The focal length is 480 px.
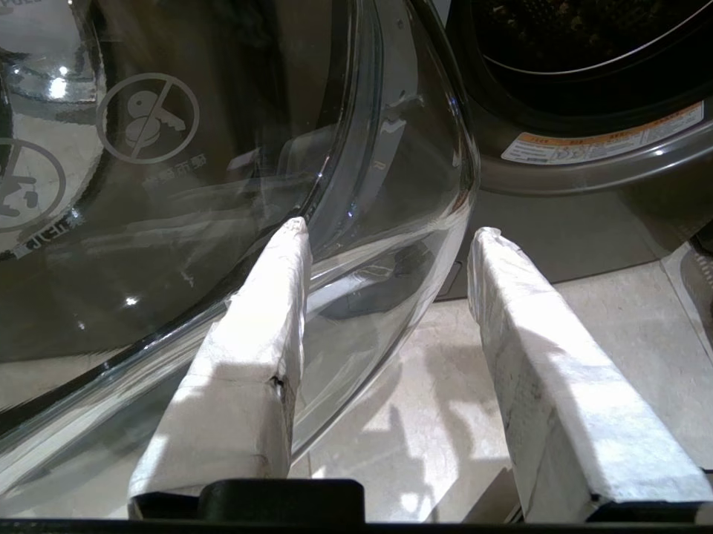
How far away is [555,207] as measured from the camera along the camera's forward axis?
62.7cm

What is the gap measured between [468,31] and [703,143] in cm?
37.0

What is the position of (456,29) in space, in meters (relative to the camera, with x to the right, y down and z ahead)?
(0.083, -0.199, 0.408)

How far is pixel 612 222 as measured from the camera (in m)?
0.692

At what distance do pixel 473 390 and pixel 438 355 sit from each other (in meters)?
0.076

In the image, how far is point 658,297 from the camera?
0.859 meters

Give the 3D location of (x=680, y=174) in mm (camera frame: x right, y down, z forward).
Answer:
(410, -117, 622)

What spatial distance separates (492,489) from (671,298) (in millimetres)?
477

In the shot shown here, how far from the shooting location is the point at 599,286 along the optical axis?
2.834 feet

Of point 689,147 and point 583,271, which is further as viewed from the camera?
point 583,271

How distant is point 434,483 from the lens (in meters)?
0.694

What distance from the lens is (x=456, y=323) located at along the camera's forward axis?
81.6 cm

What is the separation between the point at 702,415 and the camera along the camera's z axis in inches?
29.91

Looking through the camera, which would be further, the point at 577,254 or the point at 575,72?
the point at 577,254

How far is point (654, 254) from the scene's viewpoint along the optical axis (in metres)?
0.837

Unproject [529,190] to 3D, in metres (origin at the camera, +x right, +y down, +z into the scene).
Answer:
(0.204, -0.091, 0.583)

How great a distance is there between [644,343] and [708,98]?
1.374 feet

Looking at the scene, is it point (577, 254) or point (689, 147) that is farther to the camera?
point (577, 254)

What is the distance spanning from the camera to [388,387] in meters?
0.760

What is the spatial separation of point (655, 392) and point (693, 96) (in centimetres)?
45.8

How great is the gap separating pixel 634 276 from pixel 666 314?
3.26 inches
